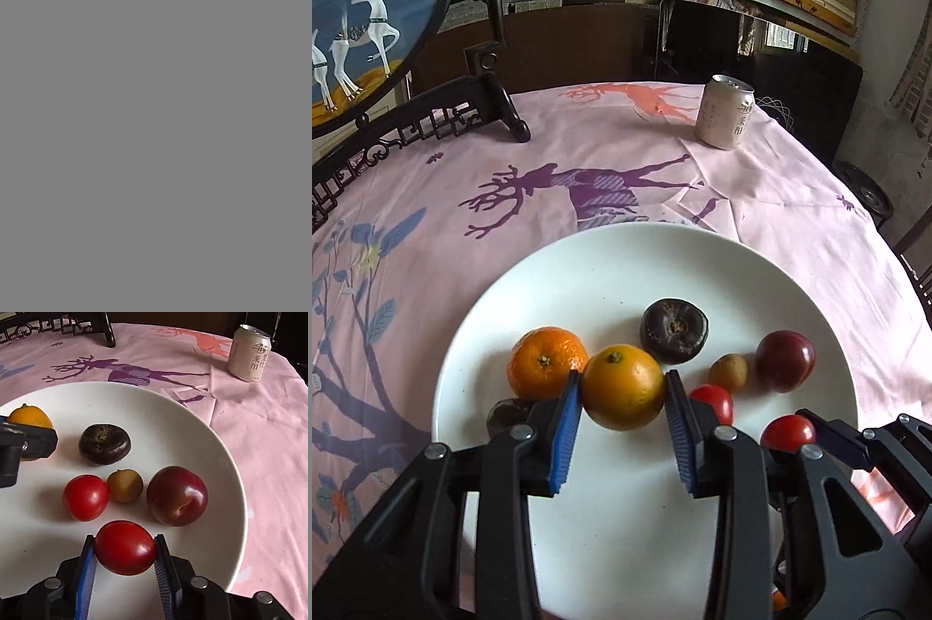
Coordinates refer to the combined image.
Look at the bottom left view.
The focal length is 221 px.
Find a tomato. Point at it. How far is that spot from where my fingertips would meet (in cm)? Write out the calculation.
Where the fingertips would meet: at (128, 546), depth ≈ 12.9 cm
Tomato: at (125, 547), depth ≈ 10.2 cm
Forward = object depth - fingertip depth = 10.2 - 12.9 = -2.7 cm
Right of the fingertips ≈ -0.2 cm
Down from the fingertips ≈ -0.7 cm
Total distance = √(forward² + right² + down²) = √((-2.7)² + (-0.2)² + (-0.7)²) = 2.8 cm
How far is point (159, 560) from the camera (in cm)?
10.0
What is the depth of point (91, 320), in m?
0.373
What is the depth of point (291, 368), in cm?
35.0
